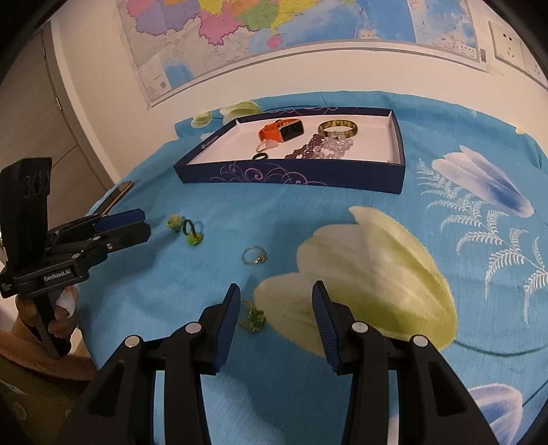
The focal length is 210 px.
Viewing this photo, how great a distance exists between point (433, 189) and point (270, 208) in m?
0.167

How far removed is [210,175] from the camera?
255 millimetres

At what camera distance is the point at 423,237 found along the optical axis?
0.434 ft

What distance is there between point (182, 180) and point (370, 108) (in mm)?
313

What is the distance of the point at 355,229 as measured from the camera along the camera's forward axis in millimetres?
156

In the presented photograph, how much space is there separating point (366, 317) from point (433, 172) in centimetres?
18.4

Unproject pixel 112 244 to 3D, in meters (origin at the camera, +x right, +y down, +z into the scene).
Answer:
(-0.130, 0.006, 0.131)

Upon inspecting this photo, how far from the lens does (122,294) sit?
17.0 cm

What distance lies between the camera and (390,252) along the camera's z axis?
5.25 inches

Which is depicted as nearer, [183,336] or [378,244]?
[183,336]

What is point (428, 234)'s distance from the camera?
0.435 feet

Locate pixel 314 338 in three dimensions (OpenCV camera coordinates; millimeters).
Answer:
(23, 59, 111)

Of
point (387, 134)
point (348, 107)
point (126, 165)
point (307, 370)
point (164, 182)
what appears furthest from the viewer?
point (126, 165)

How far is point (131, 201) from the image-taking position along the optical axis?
0.317 meters

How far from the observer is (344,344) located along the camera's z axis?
0.070m

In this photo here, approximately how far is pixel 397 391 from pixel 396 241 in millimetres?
104

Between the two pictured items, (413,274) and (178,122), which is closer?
(413,274)
